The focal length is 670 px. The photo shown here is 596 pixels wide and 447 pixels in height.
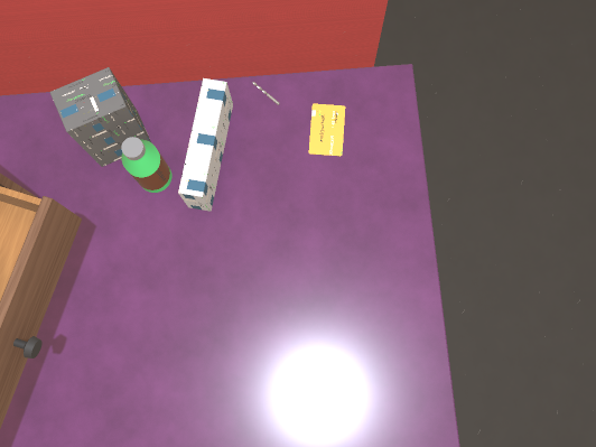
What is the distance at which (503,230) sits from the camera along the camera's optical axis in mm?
1734

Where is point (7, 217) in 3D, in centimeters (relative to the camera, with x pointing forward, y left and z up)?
(92.2, 39.4, 0.7)

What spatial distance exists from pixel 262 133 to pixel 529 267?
0.935 metres

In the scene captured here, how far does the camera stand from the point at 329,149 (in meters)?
1.083

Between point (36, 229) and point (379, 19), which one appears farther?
point (379, 19)

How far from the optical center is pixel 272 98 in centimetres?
110.0

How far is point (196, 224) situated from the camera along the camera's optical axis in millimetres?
1060

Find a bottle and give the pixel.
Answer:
[146,165]

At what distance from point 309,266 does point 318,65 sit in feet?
2.450

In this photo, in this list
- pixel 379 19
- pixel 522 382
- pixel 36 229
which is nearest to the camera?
pixel 36 229

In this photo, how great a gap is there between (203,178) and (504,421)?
1066 millimetres

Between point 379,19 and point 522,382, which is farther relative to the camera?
point 522,382

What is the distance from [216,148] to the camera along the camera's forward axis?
1024 mm

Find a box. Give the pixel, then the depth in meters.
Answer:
(99, 115), 0.931 meters

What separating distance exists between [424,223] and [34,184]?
2.034ft

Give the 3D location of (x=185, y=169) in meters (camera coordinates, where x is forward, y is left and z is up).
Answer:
(0.987, 0.164, 0.078)

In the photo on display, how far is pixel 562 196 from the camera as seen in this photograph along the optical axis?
1.751 metres

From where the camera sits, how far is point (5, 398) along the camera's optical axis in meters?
0.850

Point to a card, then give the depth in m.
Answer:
[327,130], 1.090 m

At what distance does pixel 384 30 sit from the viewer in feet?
6.106
